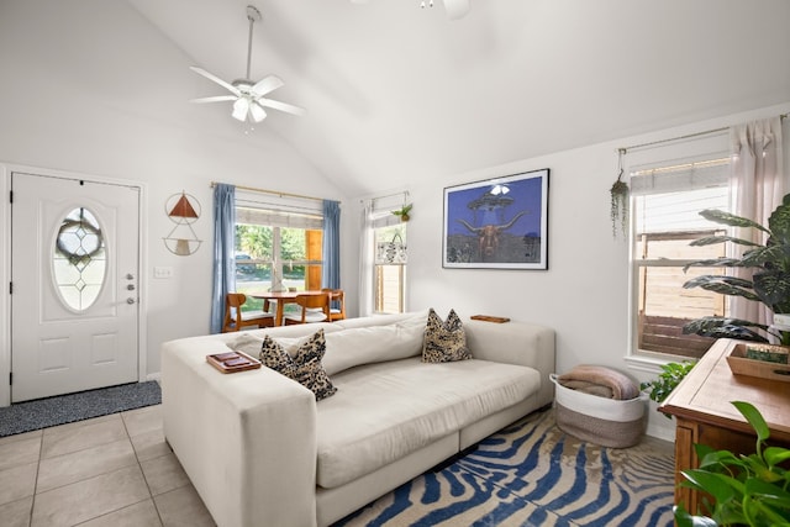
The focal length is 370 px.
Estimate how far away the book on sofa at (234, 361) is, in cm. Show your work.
Endpoints: (206, 357), (261, 365)
Real size ~ 28.2 cm
Size in pixels = sqrt((261 - 206)**2 + (365 - 357)**2) = 56 px
Distance = focal length * real size / size in pixels = 370 * 28.2 / 56 = 186.3 cm
